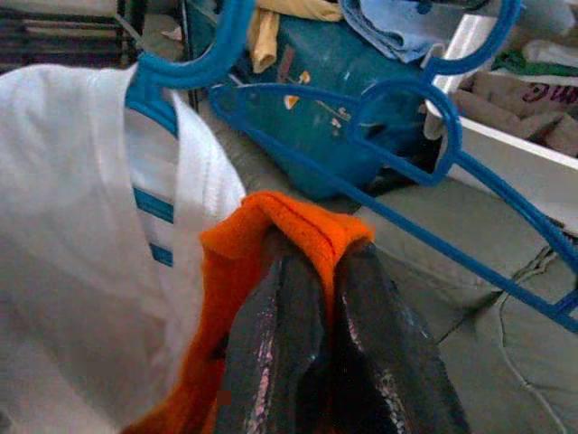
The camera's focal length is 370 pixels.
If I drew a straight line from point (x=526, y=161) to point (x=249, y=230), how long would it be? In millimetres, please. roughly 557 mm
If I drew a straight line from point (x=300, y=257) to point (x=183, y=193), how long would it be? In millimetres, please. roughly 78 mm
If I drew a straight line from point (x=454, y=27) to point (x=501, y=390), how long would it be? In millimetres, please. roughly 547 mm
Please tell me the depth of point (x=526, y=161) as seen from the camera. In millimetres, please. roughly 526 mm
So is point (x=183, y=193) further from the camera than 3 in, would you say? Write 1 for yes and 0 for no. 1
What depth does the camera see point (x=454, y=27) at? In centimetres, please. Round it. roughly 60 cm
